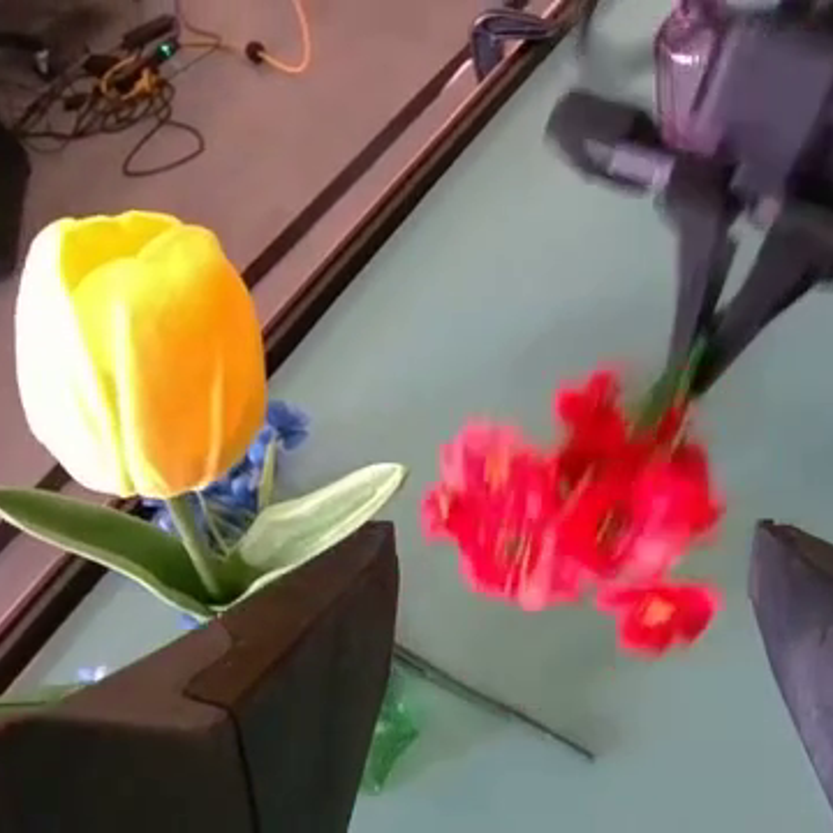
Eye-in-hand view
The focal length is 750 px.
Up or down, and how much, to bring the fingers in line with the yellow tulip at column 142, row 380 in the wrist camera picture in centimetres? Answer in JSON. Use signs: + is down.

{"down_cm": -2.6}

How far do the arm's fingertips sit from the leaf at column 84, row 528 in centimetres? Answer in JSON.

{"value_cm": 11.2}

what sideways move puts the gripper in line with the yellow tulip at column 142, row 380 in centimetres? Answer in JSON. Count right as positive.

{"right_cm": -6.1}

